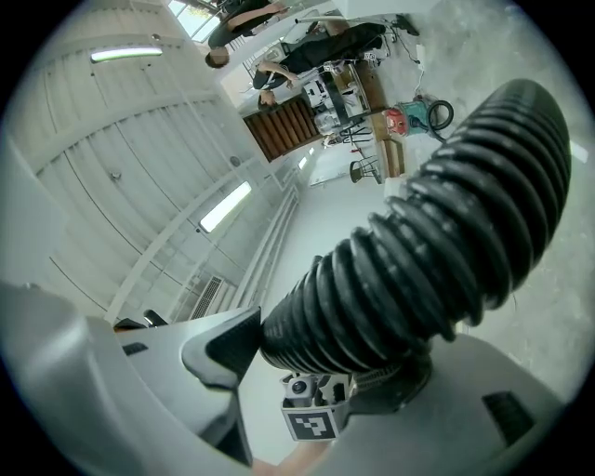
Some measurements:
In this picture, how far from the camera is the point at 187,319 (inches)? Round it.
Approximately 52 inches.
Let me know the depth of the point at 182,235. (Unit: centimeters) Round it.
Depth: 149 centimeters.
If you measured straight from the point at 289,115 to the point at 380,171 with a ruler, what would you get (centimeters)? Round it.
It's about 286 centimeters.
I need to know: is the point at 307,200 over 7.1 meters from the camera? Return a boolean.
False
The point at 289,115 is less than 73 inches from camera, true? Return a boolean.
False
